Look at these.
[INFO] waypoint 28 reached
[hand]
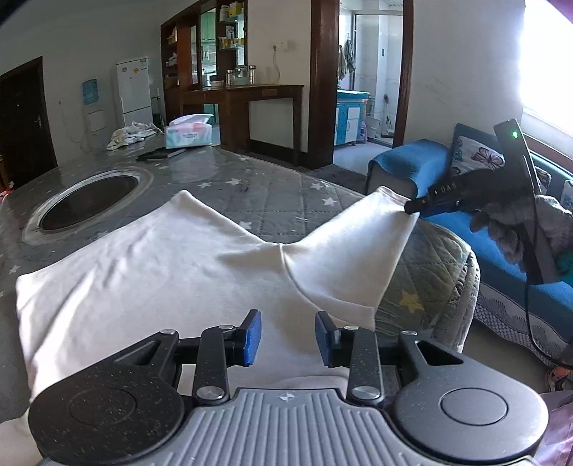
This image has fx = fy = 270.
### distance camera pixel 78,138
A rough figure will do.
284 cm

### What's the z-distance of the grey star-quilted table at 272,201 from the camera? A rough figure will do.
37 cm

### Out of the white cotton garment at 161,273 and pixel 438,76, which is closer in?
the white cotton garment at 161,273

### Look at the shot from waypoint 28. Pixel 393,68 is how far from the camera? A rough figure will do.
302 cm

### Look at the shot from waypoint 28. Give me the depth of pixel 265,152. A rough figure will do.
262 cm

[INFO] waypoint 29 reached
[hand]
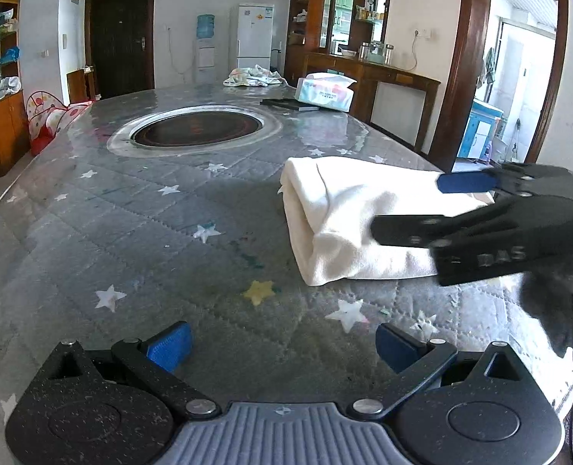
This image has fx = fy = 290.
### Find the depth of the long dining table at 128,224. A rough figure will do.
23 cm

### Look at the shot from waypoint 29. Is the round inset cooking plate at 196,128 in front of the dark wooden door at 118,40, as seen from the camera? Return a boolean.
true

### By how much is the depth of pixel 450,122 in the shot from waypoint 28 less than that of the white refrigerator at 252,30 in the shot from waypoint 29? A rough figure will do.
190 cm

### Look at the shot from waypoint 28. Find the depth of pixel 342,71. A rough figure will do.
284 cm

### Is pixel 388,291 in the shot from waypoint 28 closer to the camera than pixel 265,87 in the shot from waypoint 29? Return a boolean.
true

